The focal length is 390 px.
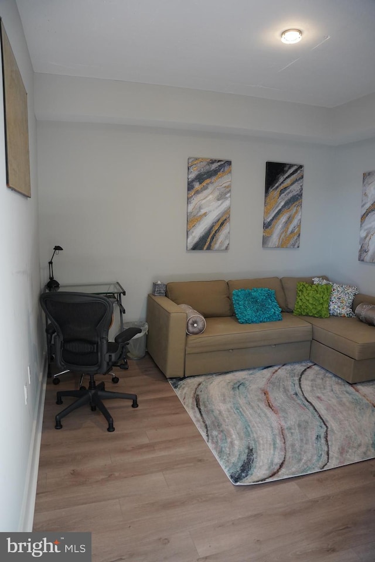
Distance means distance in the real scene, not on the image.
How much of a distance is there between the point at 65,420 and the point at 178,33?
9.40ft

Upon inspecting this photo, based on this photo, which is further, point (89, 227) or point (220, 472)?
point (89, 227)

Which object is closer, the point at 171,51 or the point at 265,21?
the point at 265,21

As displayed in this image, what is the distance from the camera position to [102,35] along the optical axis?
2.68 metres

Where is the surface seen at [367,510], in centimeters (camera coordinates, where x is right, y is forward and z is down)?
(97, 207, 124)

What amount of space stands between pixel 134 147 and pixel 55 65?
108cm

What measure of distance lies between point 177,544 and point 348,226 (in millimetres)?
4023

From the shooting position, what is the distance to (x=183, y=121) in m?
3.73

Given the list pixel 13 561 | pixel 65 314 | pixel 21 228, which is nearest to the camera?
pixel 13 561

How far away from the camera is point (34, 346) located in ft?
9.12

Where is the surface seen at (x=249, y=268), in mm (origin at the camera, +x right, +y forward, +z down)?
(762, 4711, -154)

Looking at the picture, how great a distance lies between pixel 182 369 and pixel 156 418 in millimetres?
744

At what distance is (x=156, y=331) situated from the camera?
3914 mm

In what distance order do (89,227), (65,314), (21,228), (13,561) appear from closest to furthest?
(13,561), (21,228), (65,314), (89,227)

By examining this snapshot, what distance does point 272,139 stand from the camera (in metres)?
4.49

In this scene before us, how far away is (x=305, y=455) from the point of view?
253 centimetres

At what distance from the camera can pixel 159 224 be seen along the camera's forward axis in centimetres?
426

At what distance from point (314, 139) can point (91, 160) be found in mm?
2466

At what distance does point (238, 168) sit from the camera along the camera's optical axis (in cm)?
447

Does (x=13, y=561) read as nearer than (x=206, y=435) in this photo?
Yes

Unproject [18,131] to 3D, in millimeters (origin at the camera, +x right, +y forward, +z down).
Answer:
(-913, 2084, -809)

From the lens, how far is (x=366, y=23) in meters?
2.43

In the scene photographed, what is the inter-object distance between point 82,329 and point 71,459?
841mm
